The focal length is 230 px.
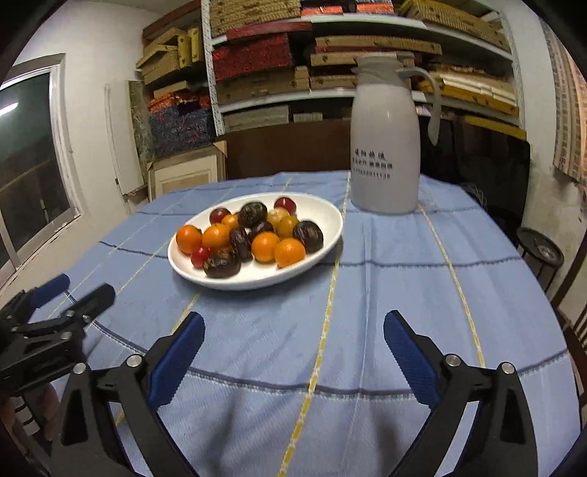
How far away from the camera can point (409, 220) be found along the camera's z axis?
35.6 cm

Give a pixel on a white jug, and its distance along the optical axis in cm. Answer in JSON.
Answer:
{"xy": [385, 147], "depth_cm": 32.1}

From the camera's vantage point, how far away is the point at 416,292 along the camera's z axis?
0.219m

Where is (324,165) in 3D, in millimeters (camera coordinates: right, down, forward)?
(152, -443, 1118)

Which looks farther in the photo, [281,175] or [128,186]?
[128,186]

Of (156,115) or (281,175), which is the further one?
(156,115)

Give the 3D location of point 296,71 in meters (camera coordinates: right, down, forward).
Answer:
(0.008, -0.912, 0.888)

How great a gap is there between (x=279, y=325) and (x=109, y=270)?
0.361 metres

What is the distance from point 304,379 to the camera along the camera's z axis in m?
0.158

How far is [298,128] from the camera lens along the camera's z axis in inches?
41.63

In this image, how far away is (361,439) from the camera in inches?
4.28

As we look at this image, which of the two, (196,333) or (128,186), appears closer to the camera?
(196,333)

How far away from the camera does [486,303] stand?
7.00 inches

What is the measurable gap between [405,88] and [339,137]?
2.687ft

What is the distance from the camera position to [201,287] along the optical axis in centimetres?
26.7

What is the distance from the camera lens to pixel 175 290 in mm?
266

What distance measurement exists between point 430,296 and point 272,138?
1.136 m

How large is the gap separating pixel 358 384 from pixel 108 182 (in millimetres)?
1602
